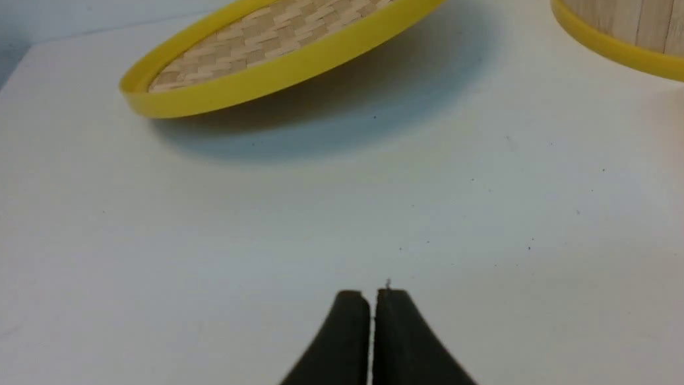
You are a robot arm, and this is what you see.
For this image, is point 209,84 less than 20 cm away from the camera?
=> no
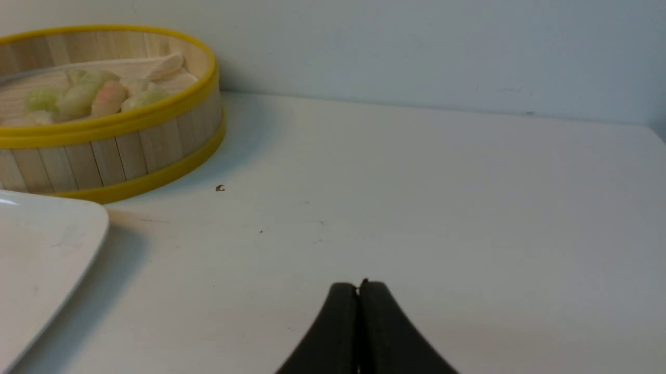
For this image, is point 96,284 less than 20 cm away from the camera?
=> no
